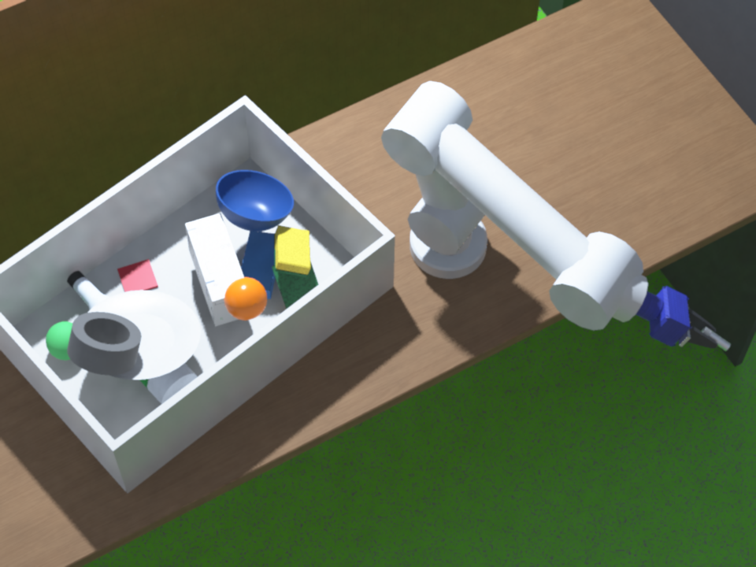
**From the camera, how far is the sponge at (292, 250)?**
2.71 m.

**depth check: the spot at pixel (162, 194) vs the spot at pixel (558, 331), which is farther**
The spot at pixel (558, 331).

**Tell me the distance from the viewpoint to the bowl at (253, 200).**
2.81 m.

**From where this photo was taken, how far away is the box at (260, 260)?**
2.82 m.

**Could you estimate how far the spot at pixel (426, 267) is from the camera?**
2.82 m.

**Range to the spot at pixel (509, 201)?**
2.52 m.

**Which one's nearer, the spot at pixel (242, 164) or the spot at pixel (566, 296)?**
The spot at pixel (566, 296).

